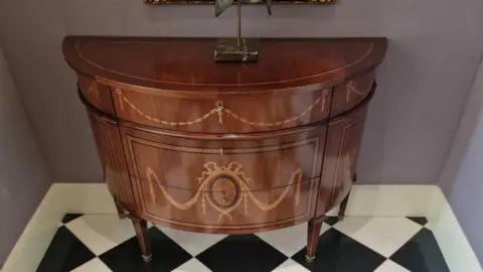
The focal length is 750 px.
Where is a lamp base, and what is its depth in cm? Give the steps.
Pixel: (235, 50)
Edges: (214, 50), (258, 49)
Size in the image = √((258 − 214)² + (50 − 49)²) = 44 px
Actual size ≈ 15.5 cm
Depth = focal length × actual size ÷ size in the image = 750 × 15.5 ÷ 44 = 264.2 cm
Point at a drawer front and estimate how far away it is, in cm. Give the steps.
Pixel: (224, 111)
Edges: (116, 111), (329, 111)
Size in the image = 329 − 116 = 213 px
Actual size ≈ 73.4 cm
Depth = focal length × actual size ÷ size in the image = 750 × 73.4 ÷ 213 = 258.5 cm
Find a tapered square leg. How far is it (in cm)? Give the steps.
Pixel: (345, 200)
Edges: (339, 220), (355, 174)
Size in the image = √((355 − 339)² + (220 − 174)²) = 49 px
Actual size ≈ 21.6 cm
Depth = focal length × actual size ÷ size in the image = 750 × 21.6 ÷ 49 = 330.6 cm
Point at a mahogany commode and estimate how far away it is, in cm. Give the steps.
Pixel: (226, 130)
Edges: (91, 124), (359, 133)
Size in the image = √((359 − 91)² + (133 − 124)²) = 268 px
Actual size ≈ 96.8 cm
Depth = focal length × actual size ÷ size in the image = 750 × 96.8 ÷ 268 = 270.9 cm
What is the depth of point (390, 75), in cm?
298.8
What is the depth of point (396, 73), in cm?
298.5
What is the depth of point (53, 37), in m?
2.926
